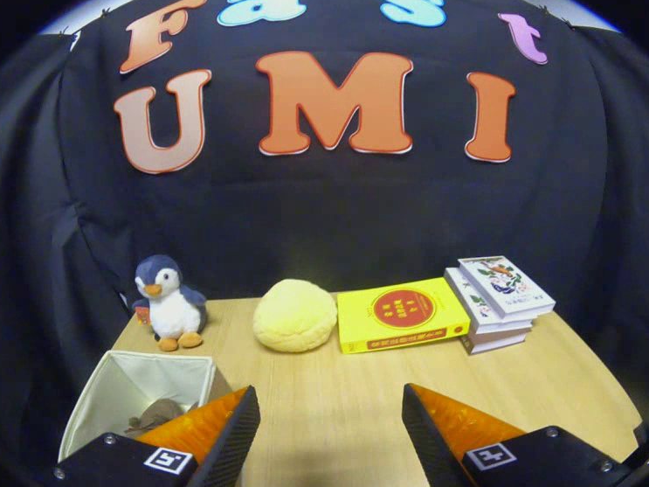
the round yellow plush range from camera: 51 cm.
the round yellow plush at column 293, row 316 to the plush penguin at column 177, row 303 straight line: 26 cm.
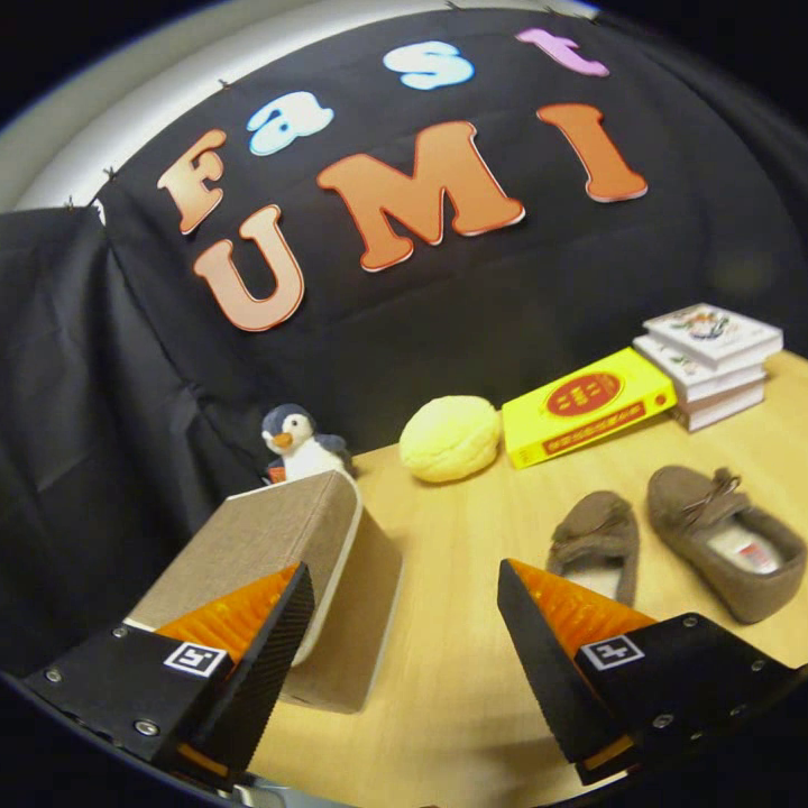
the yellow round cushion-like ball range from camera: 53 cm.
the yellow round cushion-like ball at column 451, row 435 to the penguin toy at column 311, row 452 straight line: 27 cm.
